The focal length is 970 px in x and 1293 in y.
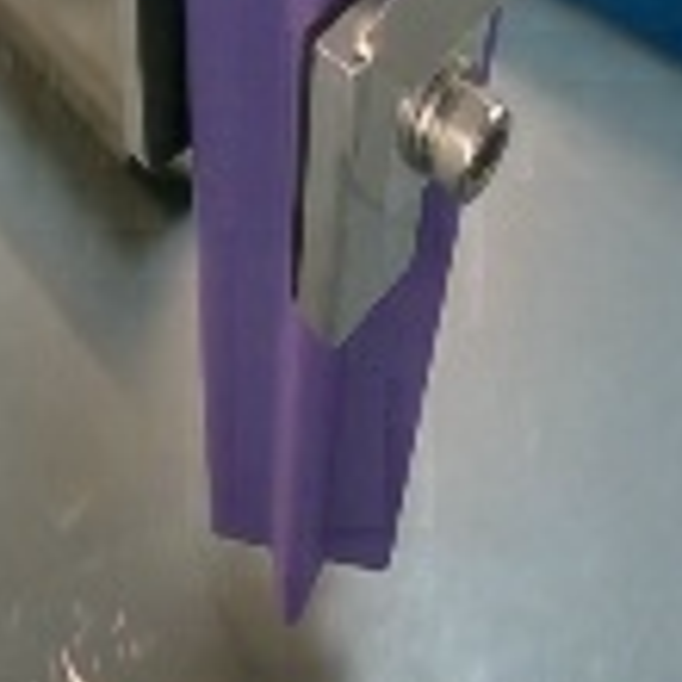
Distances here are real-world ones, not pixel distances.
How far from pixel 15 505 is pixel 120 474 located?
0.031 m

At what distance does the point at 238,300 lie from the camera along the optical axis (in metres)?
0.167

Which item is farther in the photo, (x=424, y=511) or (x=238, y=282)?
(x=424, y=511)

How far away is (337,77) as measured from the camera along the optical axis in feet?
0.391

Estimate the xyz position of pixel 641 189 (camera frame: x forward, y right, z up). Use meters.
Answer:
(0.338, 0.099, 0.038)

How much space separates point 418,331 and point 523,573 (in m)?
0.112

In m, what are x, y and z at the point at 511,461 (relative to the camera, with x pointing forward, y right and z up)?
(0.286, 0.048, -0.026)

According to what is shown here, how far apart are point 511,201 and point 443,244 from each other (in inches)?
6.77

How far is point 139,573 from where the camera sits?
0.259 m

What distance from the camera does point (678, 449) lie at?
293 mm

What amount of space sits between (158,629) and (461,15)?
175mm

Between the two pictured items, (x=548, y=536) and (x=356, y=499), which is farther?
(x=548, y=536)

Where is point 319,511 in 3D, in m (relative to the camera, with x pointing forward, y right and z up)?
(0.199, -0.005, -0.026)

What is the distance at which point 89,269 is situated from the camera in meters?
0.304

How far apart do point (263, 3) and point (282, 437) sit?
69mm

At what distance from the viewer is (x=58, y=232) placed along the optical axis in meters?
0.310

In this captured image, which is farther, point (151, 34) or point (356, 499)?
point (356, 499)

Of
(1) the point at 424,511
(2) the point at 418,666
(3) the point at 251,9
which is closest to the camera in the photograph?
(3) the point at 251,9

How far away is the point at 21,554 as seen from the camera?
25.8 centimetres

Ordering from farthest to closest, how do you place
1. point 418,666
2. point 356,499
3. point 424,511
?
point 424,511 → point 418,666 → point 356,499

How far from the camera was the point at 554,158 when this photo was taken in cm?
34.1

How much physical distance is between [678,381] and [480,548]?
0.256 feet

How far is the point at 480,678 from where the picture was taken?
25.6cm
